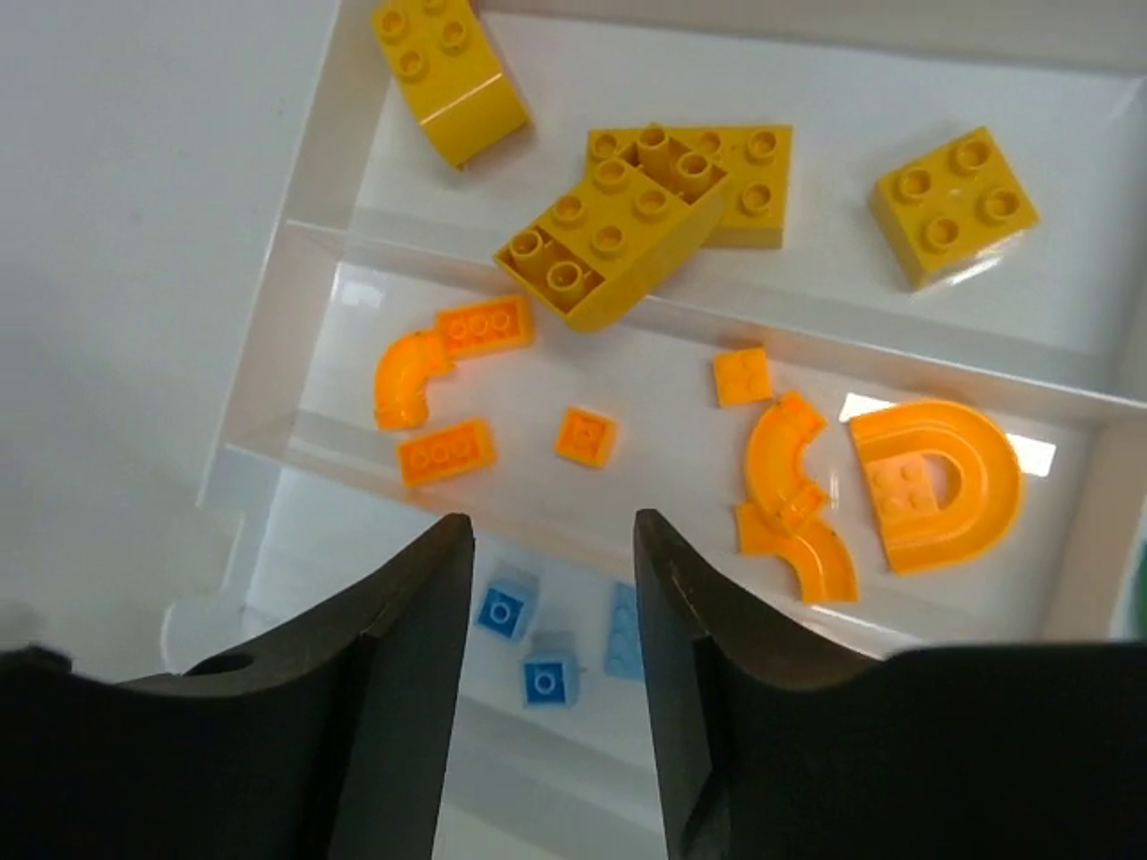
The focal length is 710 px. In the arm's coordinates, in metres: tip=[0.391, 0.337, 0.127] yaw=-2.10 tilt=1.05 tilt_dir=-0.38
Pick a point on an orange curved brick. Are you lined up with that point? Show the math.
Orange curved brick: pixel (416, 357)
Going straight down, the gripper lands at: (632, 533)
Error right in the picture: about -0.070 m
Error up in the picture: about 0.061 m
Picture right, in the arm's axes = (cos(yaw), sin(yaw)) = (cos(-2.10), sin(-2.10)) = (-0.505, -0.863)
Picture up, in the arm's axes = (-sin(yaw), cos(yaw)) = (0.863, -0.505)
Move = error right * picture right + error up * picture up = -0.070 * (-0.505, -0.863) + 0.061 * (0.863, -0.505) = (0.088, 0.030) m
Goal = tip + move = (0.391, 0.337) + (0.088, 0.030) = (0.479, 0.367) m
Length of the move = sqrt(0.088^2 + 0.030^2) = 0.093 m
Lined up (within 0.02 m)? 0.093 >= 0.02, so no
